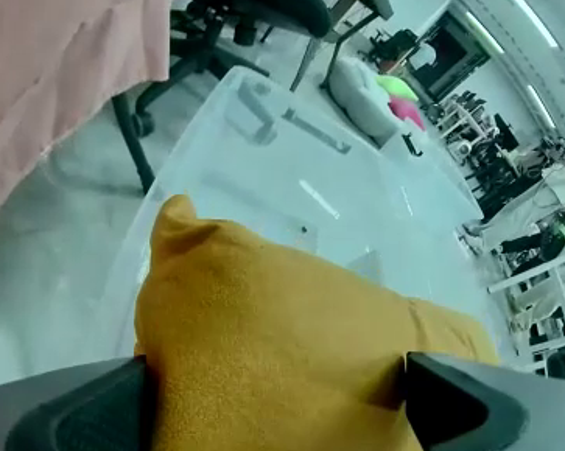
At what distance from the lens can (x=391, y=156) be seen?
1.167 meters

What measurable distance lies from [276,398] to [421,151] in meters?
1.162

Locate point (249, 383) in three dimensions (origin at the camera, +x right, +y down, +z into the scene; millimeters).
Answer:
(-12, 58, 76)

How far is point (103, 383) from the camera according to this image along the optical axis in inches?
2.19

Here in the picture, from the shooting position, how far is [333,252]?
69.2cm

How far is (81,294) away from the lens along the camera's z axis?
328 mm

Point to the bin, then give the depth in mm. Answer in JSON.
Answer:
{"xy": [298, 159], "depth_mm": 549}

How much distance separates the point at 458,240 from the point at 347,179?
1458 millimetres

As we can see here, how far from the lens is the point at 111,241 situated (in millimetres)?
400

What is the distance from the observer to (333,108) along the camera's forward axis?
1.371 m

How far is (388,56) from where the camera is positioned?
3893 mm

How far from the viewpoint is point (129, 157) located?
497mm

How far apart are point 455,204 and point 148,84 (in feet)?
4.743

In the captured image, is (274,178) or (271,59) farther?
(271,59)

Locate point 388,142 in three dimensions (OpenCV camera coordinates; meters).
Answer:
(0.581, -0.468, 1.207)

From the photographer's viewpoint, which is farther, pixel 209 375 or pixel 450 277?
pixel 450 277

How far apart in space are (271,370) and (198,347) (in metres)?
0.029

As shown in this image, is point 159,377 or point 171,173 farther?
point 171,173

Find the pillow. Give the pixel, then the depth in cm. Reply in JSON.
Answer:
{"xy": [285, 375], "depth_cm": 8.0}
